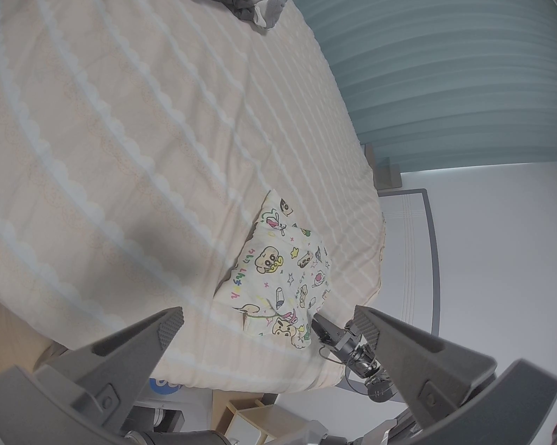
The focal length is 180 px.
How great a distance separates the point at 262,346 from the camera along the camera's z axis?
0.309 meters

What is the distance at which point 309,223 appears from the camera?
475 mm

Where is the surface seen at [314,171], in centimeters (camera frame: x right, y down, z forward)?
(10.9, -15.2, 52.6)

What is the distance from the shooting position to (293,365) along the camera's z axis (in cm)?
39.4

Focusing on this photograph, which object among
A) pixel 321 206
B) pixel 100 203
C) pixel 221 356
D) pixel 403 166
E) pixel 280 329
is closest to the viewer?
pixel 100 203

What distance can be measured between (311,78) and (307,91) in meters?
0.125

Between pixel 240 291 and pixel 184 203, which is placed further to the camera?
pixel 240 291

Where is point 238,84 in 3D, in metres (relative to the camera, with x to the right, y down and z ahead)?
(-0.072, -0.264, 0.290)

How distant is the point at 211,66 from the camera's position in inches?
9.49

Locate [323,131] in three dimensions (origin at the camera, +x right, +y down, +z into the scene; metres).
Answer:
(0.172, -0.338, 0.627)

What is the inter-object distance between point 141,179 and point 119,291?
125mm

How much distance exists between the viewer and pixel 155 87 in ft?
0.561

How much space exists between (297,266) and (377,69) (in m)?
1.494

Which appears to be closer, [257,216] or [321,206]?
[257,216]

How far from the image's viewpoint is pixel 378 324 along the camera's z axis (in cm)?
7.2

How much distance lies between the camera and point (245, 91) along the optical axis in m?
0.306

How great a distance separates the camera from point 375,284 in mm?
814

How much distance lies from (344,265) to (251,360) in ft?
1.584

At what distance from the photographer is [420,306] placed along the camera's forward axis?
81.0 centimetres

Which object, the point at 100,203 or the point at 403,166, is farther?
the point at 403,166

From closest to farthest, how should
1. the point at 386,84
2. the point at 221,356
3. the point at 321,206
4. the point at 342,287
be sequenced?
the point at 221,356 → the point at 321,206 → the point at 342,287 → the point at 386,84

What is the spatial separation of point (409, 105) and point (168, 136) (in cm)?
163.9

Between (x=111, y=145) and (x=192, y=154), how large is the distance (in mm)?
103
